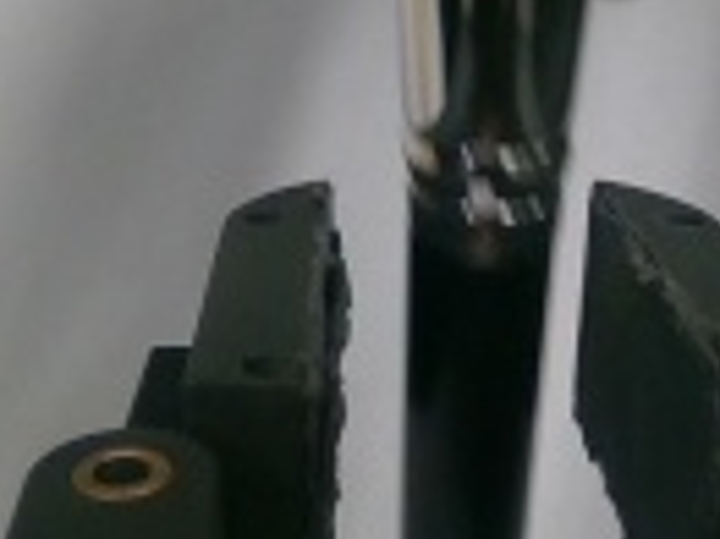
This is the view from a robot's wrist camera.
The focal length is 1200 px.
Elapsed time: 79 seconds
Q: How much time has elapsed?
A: 79 seconds
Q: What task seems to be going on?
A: The gripper seems to be lining up to grasp a shiny black cylindrical object.
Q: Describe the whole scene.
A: Two dark gripper jaws with rough inner edges sit on either side of a glossy black, pen-like object with shiny bands. The background is a plain, blurry pale grey surface. A brass-coloured ring is visible on the gripper at the lower left.
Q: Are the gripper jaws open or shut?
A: Open
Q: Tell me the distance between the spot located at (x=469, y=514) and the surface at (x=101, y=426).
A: 101 mm.
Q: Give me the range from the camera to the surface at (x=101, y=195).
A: 204 mm.
